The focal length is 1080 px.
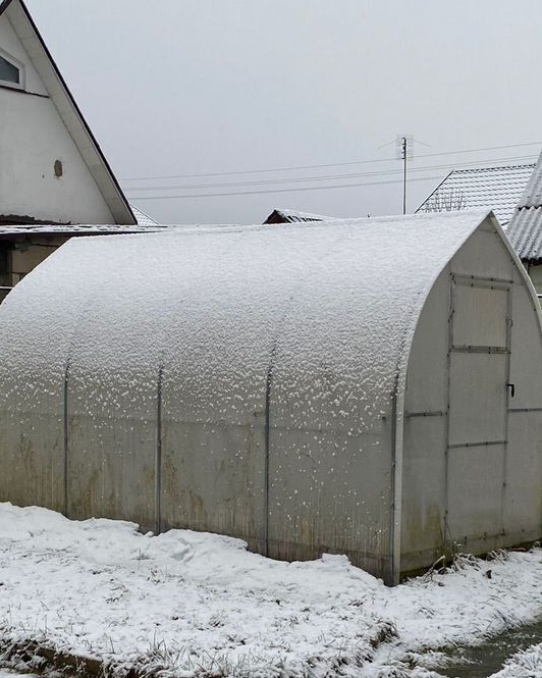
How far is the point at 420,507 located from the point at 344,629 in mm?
1794

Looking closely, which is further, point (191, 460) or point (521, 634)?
point (191, 460)

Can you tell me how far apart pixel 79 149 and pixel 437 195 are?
10.5 metres

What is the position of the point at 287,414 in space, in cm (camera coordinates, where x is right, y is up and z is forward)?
(14, -61, 874)

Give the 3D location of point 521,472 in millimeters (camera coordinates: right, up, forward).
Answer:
(2265, -1208, 9726)

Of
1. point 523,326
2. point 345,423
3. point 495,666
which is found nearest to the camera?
point 495,666

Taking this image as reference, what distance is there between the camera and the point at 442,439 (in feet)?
28.5

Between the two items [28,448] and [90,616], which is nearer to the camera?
[90,616]

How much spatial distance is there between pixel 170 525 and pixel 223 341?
171 centimetres

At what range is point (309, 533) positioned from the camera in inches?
338

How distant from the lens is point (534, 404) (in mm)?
9937

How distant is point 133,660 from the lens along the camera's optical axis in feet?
20.3

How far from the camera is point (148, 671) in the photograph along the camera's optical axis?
19.6 ft

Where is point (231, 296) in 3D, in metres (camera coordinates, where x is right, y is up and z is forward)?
(-0.35, 0.38, 9.65)

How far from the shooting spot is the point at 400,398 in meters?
8.12

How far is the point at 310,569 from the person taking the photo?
8262 mm

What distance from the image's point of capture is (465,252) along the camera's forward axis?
29.7 ft

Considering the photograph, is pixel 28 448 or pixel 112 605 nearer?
pixel 112 605

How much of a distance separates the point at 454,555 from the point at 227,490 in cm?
196

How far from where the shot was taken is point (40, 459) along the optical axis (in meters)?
10.6

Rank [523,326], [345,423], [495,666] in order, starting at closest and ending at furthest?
1. [495,666]
2. [345,423]
3. [523,326]

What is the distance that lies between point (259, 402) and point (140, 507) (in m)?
1.71

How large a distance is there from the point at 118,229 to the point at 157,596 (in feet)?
34.2
